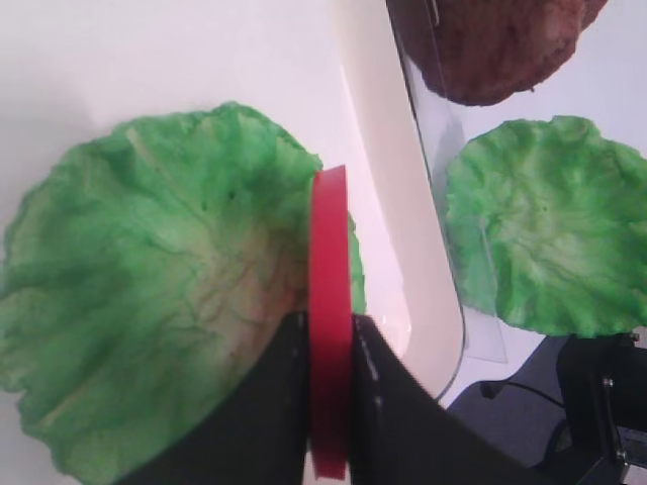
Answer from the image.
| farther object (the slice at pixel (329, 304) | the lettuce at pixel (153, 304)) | the lettuce |
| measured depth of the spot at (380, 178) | 22.7 cm |
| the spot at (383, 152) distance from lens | 22.2 cm |
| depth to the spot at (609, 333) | 25.2 cm |
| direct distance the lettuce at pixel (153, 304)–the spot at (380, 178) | 12.3 cm |
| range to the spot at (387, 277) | 23.5 cm |
